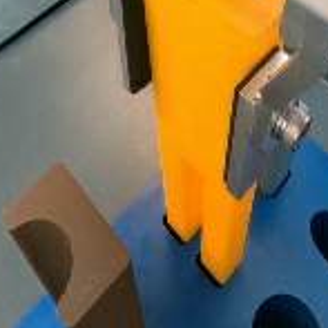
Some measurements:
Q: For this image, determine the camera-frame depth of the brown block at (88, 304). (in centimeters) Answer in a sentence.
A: The brown block at (88, 304) is at a depth of 12 centimeters.
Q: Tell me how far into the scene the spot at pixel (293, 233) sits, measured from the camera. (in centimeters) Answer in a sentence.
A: The spot at pixel (293, 233) sits 24 centimeters from the camera.
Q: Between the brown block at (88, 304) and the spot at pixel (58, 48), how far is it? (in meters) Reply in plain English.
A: Straight-line distance, the spot at pixel (58, 48) to the brown block at (88, 304): 0.34 meters.
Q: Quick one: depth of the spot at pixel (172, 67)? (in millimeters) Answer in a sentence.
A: The camera sees the spot at pixel (172, 67) at a depth of 145 millimeters.
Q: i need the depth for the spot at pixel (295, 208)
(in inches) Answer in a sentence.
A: The spot at pixel (295, 208) is at a depth of 10 inches.
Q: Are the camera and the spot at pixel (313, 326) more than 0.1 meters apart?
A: yes
